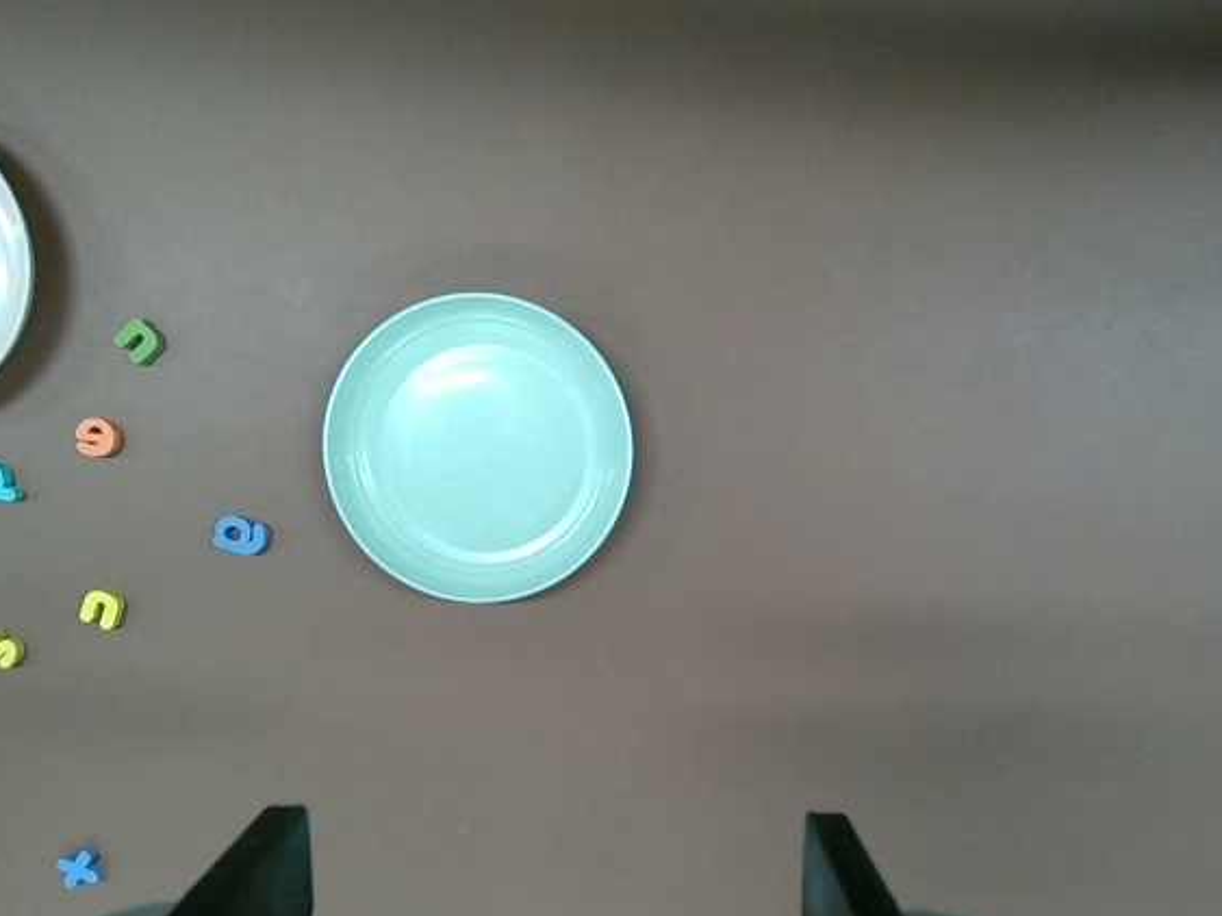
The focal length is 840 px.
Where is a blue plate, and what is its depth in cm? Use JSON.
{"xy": [476, 417], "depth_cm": 55.8}
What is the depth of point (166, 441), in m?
0.561
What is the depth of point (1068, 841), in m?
0.603
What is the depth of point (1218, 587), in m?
0.584
